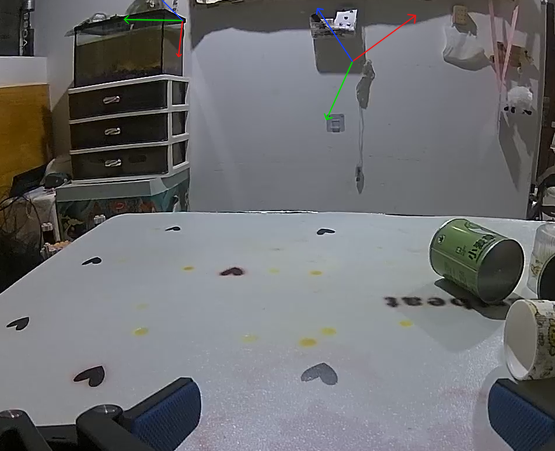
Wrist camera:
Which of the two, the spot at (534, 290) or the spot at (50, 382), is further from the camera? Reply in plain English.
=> The spot at (534, 290) is further away.
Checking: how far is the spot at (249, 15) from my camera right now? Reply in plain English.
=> About 123 cm.
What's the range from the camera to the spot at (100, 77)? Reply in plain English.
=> It's about 117 cm away.
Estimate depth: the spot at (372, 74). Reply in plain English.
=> It's about 123 cm away.
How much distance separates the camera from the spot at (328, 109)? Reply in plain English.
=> 128 cm, roughly.
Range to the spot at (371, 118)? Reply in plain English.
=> Looks like 127 cm.
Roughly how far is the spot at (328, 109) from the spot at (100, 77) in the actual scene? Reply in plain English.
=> They're about 69 cm apart.
